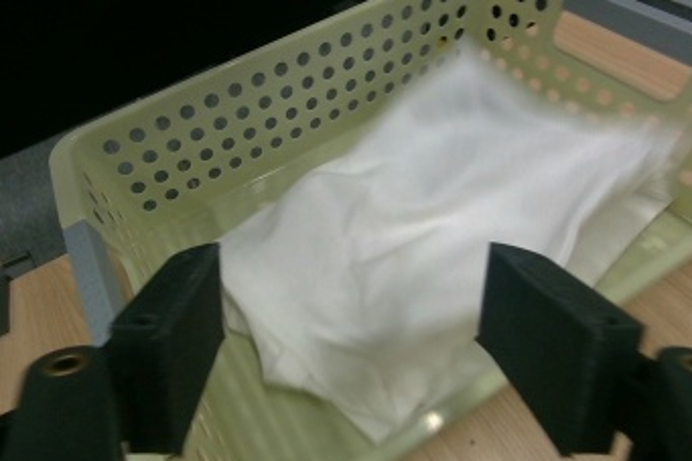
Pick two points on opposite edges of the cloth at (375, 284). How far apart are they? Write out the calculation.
Actual size ≈ 21.7 cm
Edges: (263, 374), (583, 120)
Size in the image = √((583 − 263)² + (374 − 120)²) = 409 px
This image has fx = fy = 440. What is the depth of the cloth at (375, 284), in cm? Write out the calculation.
Distance = focal length × actual size / size in the image = 440 × 21.7 / 409 = 23.3 cm
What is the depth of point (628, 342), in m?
0.066
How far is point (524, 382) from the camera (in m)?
0.085
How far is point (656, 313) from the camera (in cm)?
21.3
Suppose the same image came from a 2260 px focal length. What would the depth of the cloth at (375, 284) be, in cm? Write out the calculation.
Distance = focal length × actual size / size in the image = 2260 × 21.7 / 409 = 119.9 cm
